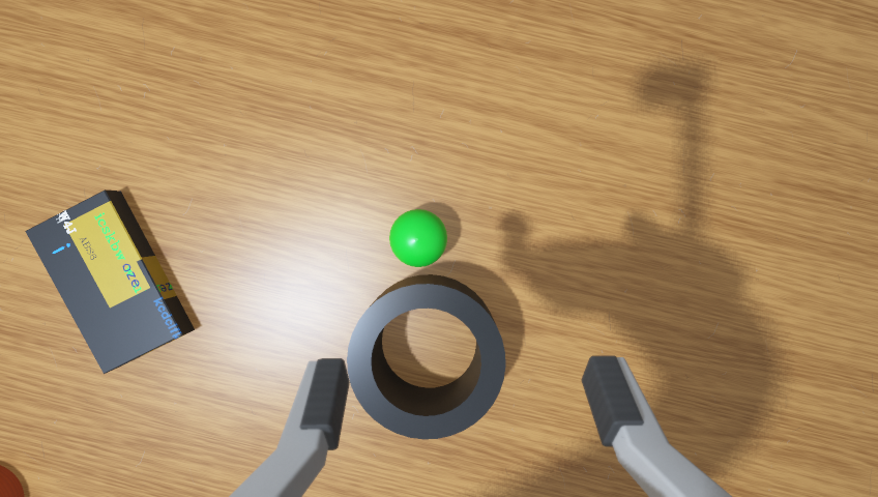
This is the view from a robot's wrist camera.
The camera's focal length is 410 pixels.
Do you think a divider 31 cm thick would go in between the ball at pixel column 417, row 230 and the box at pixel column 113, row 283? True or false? false
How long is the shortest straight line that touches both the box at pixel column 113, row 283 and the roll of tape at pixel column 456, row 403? 14 cm
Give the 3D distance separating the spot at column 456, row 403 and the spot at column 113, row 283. 28 cm
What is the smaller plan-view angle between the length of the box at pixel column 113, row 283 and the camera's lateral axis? 64 deg
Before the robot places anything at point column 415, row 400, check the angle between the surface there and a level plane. 90 deg
